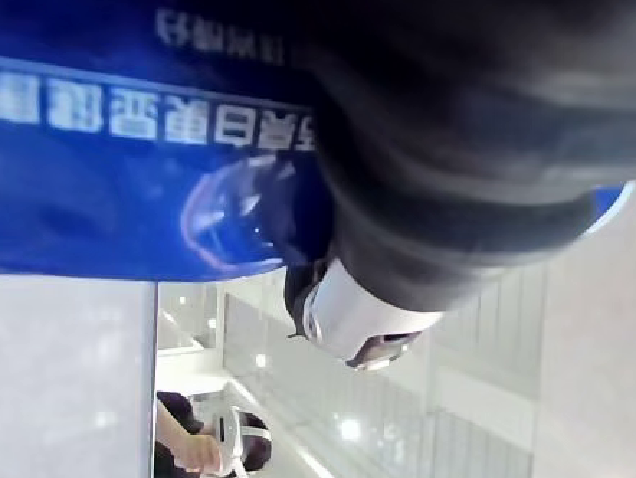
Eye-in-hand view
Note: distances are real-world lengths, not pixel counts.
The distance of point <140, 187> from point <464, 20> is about 7.4 cm.
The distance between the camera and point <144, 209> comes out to 10.4 cm.
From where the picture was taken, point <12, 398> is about 34.2 cm away.
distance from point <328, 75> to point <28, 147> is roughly 6.0 cm
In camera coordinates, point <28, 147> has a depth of 8.4 cm.
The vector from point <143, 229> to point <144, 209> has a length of 0.8 cm.
